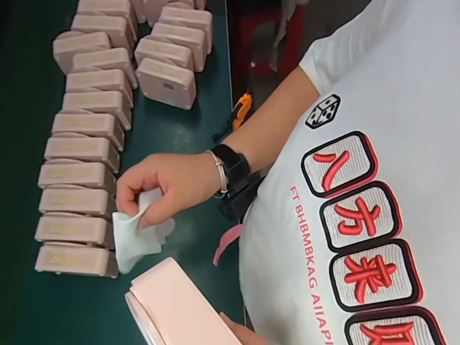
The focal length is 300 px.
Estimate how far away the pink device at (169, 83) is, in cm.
70.4
